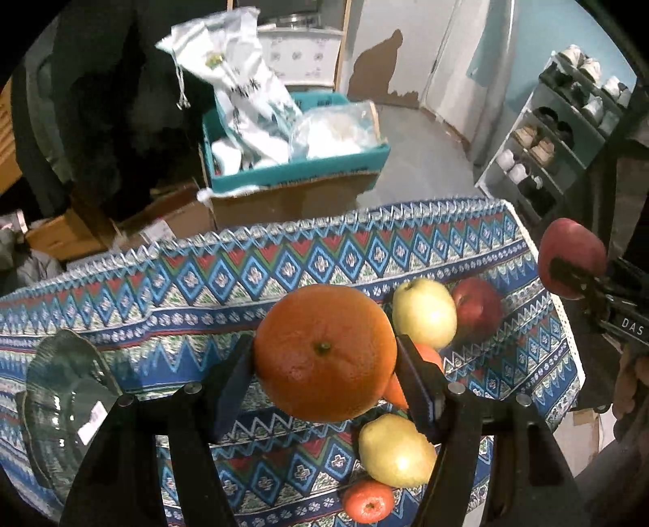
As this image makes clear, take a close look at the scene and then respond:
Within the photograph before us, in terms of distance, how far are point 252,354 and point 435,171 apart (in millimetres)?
1236

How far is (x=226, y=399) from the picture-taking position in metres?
0.07

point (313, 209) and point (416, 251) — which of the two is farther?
point (313, 209)

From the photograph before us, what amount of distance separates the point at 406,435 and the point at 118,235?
3.123 ft

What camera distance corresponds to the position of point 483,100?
3.280ft

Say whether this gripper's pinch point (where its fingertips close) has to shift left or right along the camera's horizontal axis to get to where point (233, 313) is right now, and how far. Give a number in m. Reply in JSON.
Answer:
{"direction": "left", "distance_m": 0.089}

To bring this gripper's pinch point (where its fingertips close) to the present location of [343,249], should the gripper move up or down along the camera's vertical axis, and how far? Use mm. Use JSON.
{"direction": "up", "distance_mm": 61}

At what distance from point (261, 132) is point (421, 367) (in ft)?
1.52

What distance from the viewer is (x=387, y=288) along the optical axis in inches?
11.22

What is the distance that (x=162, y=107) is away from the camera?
325 millimetres

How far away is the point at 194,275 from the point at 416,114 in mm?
1764

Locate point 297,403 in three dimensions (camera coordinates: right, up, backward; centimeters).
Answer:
(-1.0, -5.1, -8.8)

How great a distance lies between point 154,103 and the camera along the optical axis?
317 millimetres

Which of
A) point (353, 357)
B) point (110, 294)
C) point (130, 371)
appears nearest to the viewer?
point (353, 357)

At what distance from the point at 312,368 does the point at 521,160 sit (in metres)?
1.23

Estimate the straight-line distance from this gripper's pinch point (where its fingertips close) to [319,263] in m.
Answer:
0.15

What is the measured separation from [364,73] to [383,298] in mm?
1539

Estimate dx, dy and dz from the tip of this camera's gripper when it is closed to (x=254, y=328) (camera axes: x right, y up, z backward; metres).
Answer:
(-0.067, -0.020, -0.105)

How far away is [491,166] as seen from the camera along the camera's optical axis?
2.984 feet

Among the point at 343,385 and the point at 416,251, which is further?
the point at 416,251

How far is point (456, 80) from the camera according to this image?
107.1cm

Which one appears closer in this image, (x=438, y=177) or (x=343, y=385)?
(x=343, y=385)

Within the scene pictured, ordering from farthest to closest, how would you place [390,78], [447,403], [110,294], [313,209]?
[390,78]
[313,209]
[110,294]
[447,403]

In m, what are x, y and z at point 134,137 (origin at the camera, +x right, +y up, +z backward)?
(-0.396, 0.286, -0.352)

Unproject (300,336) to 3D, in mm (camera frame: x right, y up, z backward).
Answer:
(-8, -24, -91)

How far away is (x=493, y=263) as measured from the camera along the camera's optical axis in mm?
329

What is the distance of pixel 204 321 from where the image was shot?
219 millimetres
